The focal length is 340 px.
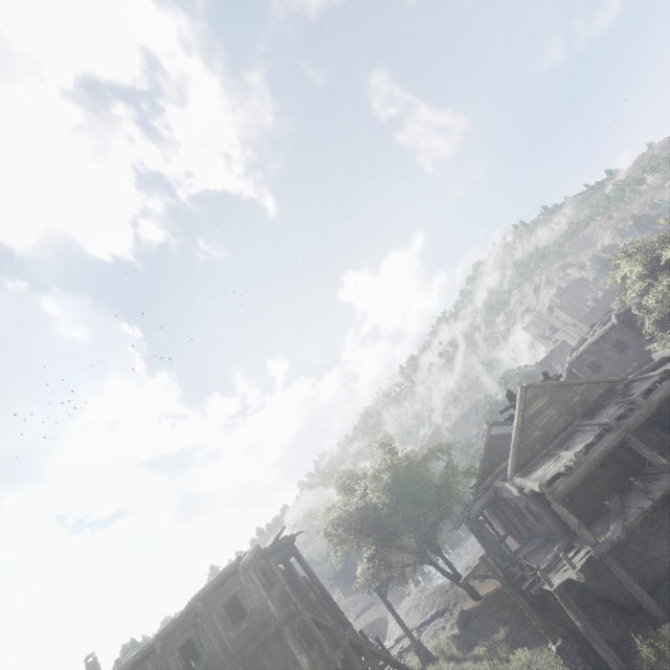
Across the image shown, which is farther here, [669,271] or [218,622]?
[669,271]

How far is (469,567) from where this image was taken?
29.9 meters

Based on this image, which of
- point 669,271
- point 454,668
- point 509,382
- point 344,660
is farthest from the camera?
point 509,382

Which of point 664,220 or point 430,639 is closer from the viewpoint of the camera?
point 430,639

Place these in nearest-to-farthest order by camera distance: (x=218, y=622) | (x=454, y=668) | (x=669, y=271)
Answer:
1. (x=218, y=622)
2. (x=454, y=668)
3. (x=669, y=271)

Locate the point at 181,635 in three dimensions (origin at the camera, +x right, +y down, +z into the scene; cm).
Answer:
(-649, 1274, 1418)

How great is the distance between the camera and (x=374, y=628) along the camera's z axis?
42.6m

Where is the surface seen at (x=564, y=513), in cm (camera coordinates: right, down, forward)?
(961, 747, 1402)

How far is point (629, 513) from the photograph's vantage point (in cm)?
1361

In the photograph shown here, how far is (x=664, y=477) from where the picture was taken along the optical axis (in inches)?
548

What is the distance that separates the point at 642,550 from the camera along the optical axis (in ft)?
47.6

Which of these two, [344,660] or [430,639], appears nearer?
[344,660]

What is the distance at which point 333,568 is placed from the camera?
5881 centimetres

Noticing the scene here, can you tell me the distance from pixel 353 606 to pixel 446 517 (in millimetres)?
45811

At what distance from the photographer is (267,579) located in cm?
1584

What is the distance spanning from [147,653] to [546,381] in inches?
913

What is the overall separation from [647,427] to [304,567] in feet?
66.1

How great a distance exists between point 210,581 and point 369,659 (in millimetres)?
10272

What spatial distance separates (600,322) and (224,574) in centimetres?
3513

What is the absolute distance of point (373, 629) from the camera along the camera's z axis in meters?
42.4

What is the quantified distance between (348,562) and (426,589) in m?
33.1

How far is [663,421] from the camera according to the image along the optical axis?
18.6 meters

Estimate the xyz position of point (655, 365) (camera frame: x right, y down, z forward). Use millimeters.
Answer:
(17540, 1688, 18312)
